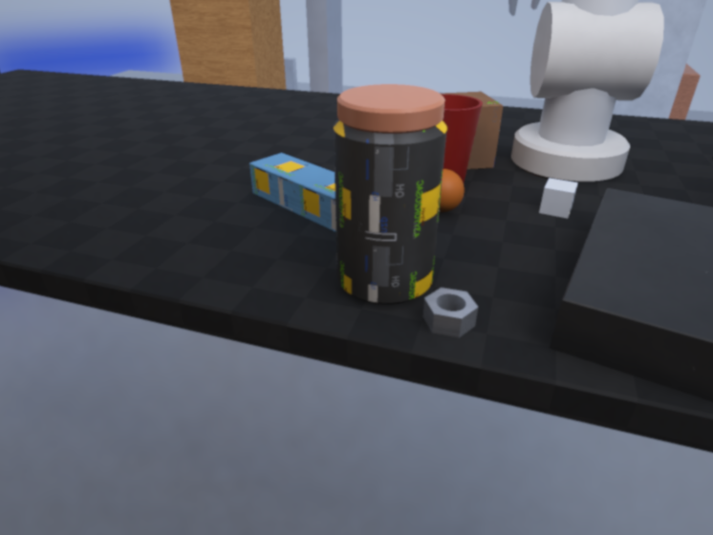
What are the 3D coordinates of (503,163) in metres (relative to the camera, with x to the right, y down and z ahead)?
(0.182, -0.129, 0.625)

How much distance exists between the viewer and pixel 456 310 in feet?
1.20

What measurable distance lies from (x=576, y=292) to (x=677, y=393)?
0.264 ft

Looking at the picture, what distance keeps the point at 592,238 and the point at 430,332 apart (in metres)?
0.14

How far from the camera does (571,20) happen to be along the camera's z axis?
0.51 meters

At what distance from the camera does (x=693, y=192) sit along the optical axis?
55.1 centimetres

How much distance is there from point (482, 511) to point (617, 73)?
1.06m

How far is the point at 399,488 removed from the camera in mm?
1279

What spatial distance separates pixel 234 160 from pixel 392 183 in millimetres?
375

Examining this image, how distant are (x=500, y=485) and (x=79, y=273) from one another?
1.19 metres

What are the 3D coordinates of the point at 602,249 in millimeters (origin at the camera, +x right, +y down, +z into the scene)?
(178, -13, 366)

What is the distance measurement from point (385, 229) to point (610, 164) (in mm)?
357

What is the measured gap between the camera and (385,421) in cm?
145.9

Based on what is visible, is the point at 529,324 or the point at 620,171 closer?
the point at 529,324

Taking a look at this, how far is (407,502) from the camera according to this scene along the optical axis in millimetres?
1249

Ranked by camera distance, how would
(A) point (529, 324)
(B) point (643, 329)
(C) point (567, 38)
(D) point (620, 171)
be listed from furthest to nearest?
(D) point (620, 171), (C) point (567, 38), (A) point (529, 324), (B) point (643, 329)

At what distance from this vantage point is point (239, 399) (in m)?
1.53

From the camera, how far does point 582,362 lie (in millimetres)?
325

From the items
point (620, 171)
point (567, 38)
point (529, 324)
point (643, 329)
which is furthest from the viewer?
point (620, 171)

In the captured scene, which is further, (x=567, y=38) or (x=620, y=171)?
(x=620, y=171)

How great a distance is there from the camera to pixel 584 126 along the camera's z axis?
0.56 meters

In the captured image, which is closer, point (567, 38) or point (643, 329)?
point (643, 329)

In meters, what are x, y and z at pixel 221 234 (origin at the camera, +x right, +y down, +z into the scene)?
(-0.127, -0.031, 0.471)
